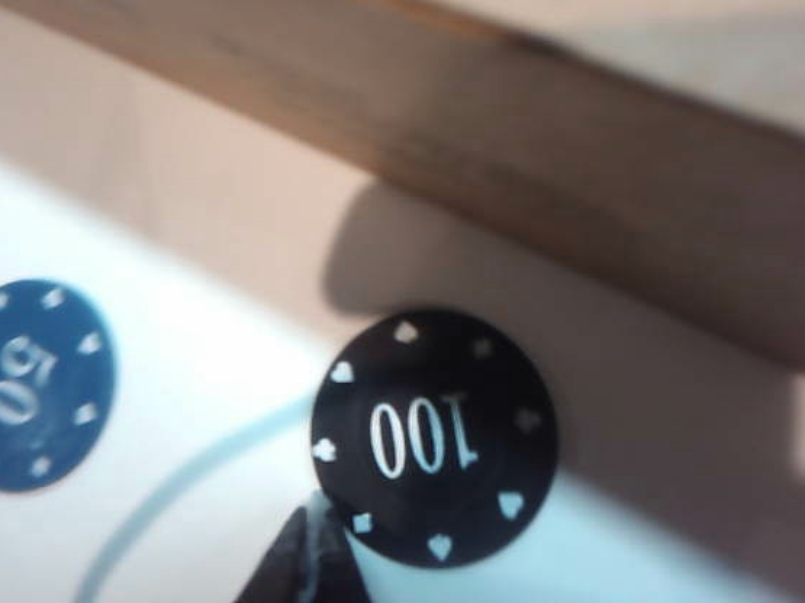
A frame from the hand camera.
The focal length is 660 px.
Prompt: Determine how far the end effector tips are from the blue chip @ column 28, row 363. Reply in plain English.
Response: Around 6.6 cm to the blue chip @ column 28, row 363.

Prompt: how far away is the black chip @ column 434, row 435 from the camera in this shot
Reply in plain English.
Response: Looks like 10.3 cm.

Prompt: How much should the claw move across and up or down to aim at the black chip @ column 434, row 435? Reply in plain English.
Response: Adjust 1.8 cm to the right and 0.4 cm up.

